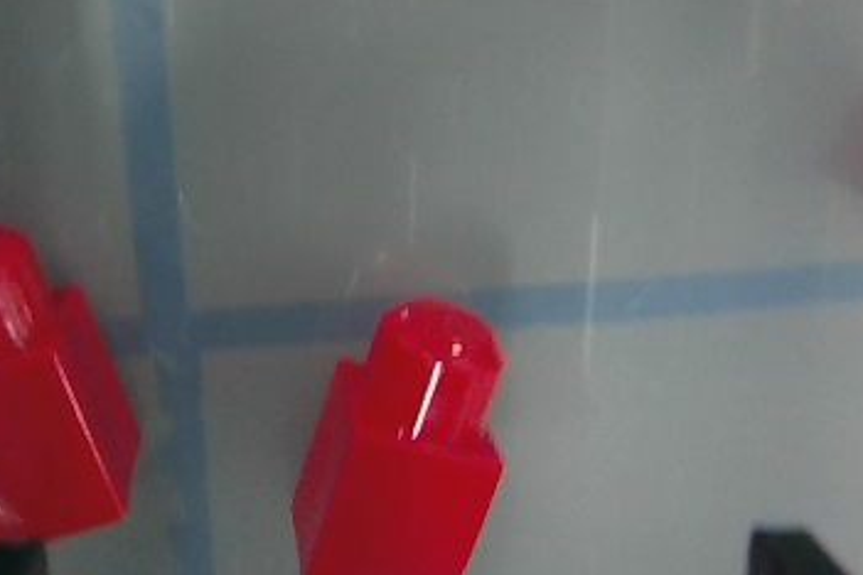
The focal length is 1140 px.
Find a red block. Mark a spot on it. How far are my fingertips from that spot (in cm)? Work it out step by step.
Where the fingertips would meet: pixel (389, 558), depth ≈ 16.0 cm
Red block: pixel (401, 475), depth ≈ 21.4 cm
Forward = object depth - fingertip depth = 21.4 - 16.0 = 5.4 cm
Right of the fingertips ≈ 0.6 cm
Down from the fingertips ≈ 0.4 cm
Total distance = sqrt(forward^2 + right^2 + down^2) = sqrt(5.4^2 + 0.6^2 + 0.4^2) = 5.4 cm
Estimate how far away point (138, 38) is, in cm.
22.5
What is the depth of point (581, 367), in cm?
25.3
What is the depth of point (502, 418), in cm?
25.5
